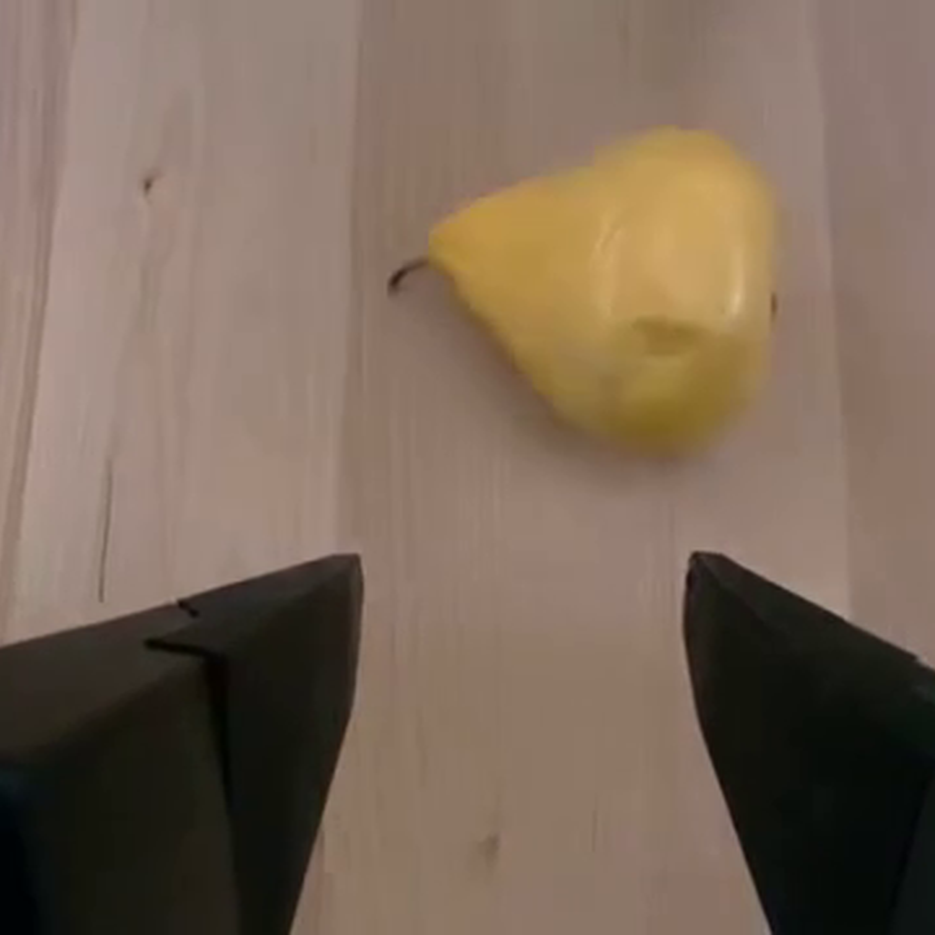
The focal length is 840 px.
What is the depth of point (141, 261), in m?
0.26
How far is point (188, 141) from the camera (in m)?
0.27
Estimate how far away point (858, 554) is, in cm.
22.9
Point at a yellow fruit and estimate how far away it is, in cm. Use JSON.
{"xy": [603, 261], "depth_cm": 19.2}
